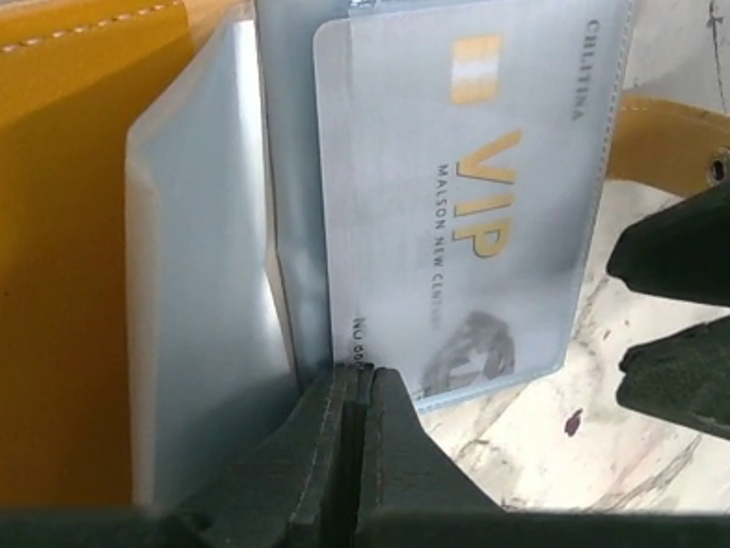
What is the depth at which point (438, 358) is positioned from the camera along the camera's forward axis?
0.154 meters

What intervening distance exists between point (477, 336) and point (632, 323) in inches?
3.48

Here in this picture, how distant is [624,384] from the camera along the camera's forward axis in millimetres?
128

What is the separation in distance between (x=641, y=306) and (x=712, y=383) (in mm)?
105

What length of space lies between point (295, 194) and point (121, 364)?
0.128 ft

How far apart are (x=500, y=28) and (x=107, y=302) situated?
2.93 inches

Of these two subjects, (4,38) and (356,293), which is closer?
(4,38)

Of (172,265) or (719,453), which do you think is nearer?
(172,265)

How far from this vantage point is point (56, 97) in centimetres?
9.6

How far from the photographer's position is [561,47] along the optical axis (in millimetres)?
122

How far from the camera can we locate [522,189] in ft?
0.449

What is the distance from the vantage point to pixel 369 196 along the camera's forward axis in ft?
0.415

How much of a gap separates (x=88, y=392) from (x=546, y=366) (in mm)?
102

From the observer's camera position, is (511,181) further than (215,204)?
Yes

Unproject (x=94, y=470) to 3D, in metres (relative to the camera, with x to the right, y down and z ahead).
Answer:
(-0.044, 0.032, 0.120)

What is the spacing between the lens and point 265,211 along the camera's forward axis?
0.122 m

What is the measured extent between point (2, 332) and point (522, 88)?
8.9 centimetres

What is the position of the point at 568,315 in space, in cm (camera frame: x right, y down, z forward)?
(4.6, 0.9, 16.2)

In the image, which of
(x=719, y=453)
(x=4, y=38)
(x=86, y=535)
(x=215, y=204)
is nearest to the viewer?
(x=86, y=535)

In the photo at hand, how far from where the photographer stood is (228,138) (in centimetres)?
11.0

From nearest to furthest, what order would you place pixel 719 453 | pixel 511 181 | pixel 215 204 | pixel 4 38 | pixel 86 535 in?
pixel 86 535, pixel 4 38, pixel 215 204, pixel 511 181, pixel 719 453

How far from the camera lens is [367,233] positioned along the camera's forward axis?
0.131 meters

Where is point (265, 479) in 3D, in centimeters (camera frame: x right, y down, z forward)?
(-1.2, 2.4, 8.6)
